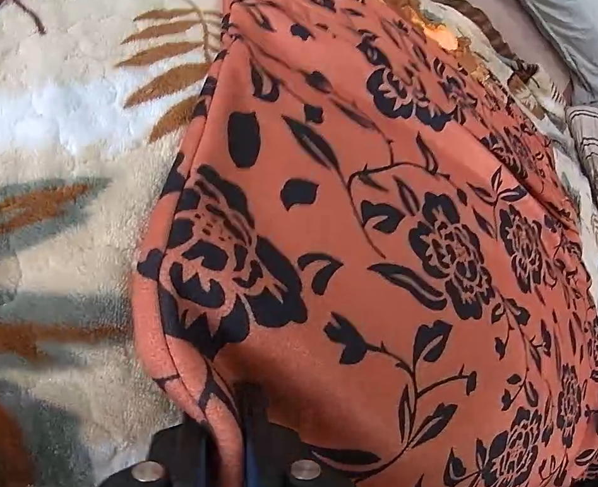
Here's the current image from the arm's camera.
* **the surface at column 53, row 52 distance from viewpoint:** 13.1cm
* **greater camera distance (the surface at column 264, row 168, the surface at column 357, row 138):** The surface at column 357, row 138
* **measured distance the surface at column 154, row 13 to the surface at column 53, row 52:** 6.9cm
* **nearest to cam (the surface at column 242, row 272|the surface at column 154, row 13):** The surface at column 242, row 272
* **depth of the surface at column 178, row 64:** 16.4cm
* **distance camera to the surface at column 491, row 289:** 21.6cm
